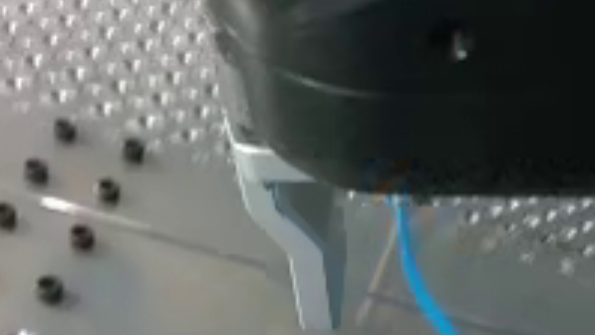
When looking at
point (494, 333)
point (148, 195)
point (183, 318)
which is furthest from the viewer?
point (148, 195)

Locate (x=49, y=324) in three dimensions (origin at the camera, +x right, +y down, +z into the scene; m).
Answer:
(-0.089, 0.057, 0.342)

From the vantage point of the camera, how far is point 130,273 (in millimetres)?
368

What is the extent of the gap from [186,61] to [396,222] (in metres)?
0.144

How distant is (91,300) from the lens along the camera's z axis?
0.354 metres

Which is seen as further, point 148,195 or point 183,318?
point 148,195

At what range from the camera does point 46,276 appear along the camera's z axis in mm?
353

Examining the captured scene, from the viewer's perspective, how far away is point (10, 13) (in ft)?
1.592

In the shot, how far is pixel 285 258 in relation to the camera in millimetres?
395

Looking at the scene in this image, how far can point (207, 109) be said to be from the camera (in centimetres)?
45.9

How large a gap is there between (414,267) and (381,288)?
0.055ft

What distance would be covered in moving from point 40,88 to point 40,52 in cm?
2.8

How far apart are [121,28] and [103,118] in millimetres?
74

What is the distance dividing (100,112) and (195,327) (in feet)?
0.445

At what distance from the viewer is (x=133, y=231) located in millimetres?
387

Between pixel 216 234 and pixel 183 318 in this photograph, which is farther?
pixel 216 234

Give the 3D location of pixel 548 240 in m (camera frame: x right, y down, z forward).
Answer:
(0.123, 0.035, 0.433)

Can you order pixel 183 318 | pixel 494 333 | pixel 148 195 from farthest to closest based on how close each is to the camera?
pixel 148 195, pixel 494 333, pixel 183 318

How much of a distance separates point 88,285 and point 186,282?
0.037 meters

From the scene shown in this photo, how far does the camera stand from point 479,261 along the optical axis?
411mm

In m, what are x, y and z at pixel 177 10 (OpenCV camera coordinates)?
(-0.063, -0.084, 0.519)

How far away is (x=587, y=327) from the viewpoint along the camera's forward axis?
0.392 m
